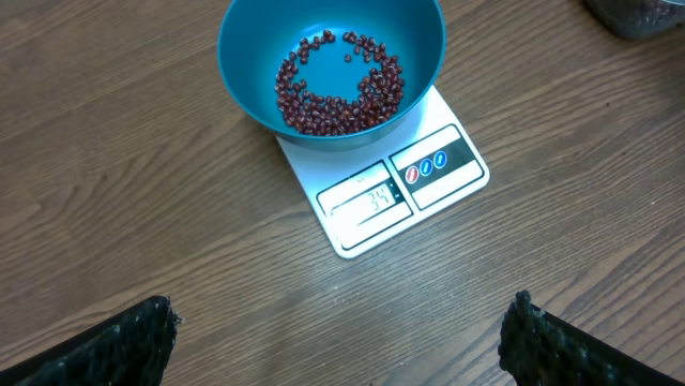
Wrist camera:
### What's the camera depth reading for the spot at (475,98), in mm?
343mm

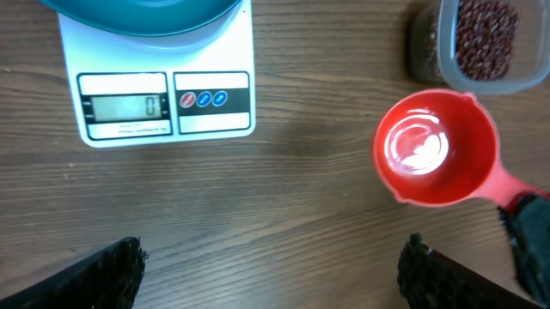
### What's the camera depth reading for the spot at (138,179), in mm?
265mm

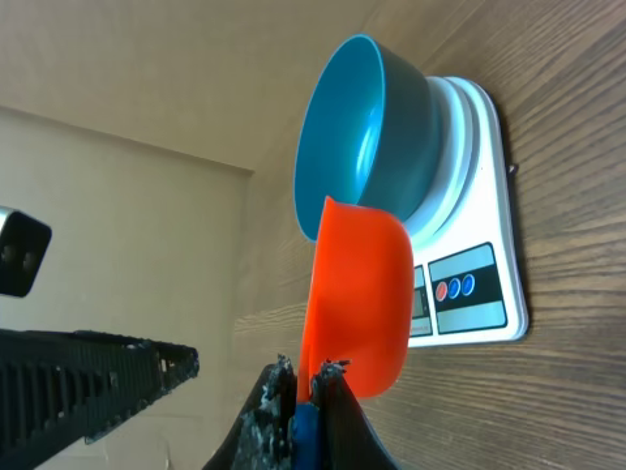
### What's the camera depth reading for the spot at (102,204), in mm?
959mm

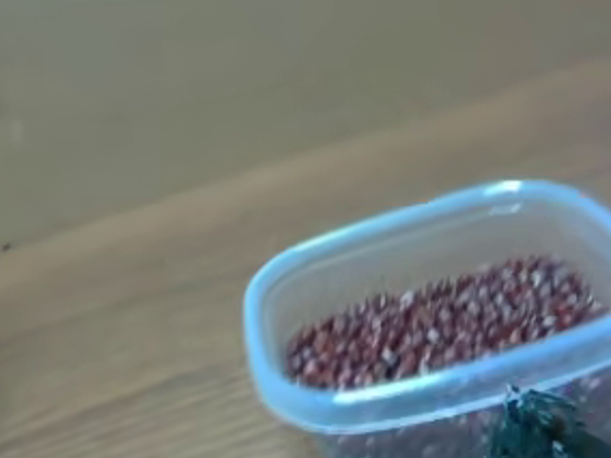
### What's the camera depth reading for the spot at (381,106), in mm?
627mm

